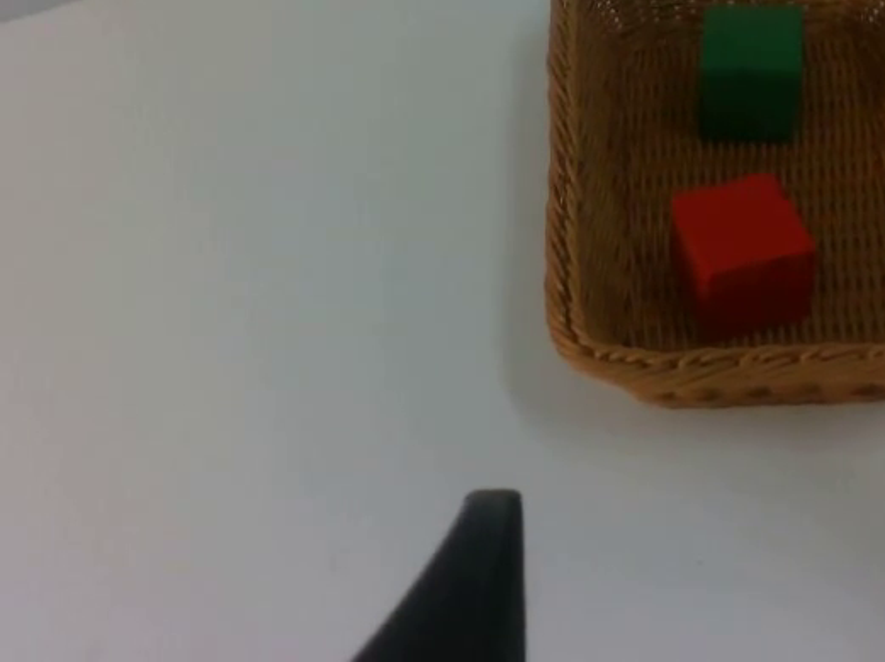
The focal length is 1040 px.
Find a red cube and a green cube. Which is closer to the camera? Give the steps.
Red cube: at (741, 241), depth ≈ 44.2 cm
Green cube: at (753, 43), depth ≈ 52.0 cm
Compare the depths: 44.2 < 52.0
Closer: red cube
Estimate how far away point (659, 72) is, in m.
0.589
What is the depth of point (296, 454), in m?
0.467
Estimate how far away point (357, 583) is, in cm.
42.6
